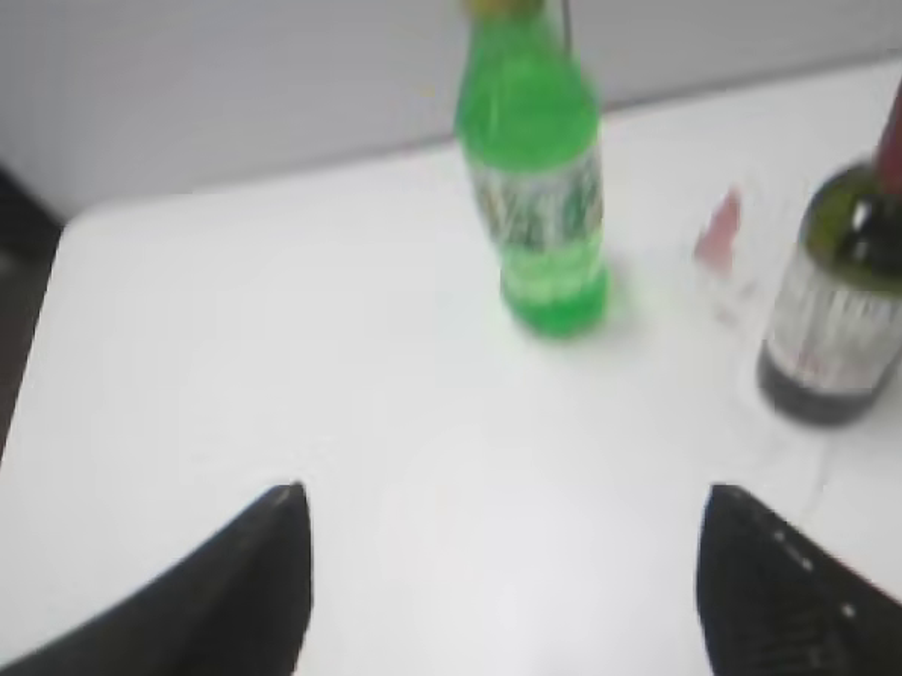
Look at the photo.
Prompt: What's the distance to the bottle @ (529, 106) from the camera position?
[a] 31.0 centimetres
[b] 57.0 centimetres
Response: [a] 31.0 centimetres

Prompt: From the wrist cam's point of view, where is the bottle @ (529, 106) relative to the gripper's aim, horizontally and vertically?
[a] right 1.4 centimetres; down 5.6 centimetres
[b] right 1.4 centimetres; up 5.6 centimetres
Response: [b] right 1.4 centimetres; up 5.6 centimetres

